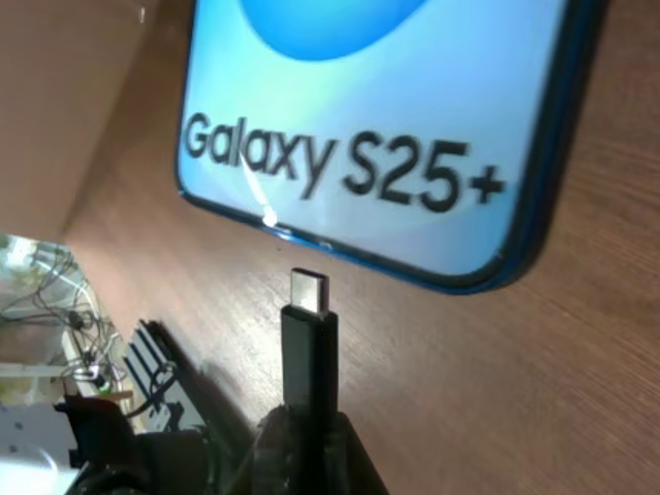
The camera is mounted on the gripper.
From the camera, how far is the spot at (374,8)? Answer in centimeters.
7.0 cm
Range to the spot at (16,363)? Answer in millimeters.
2478 mm
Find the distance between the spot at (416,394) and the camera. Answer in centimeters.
35.6 cm
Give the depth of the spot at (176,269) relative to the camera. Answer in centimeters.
58.3 cm
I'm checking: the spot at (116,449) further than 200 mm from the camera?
yes
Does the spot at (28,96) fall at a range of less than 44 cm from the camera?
no
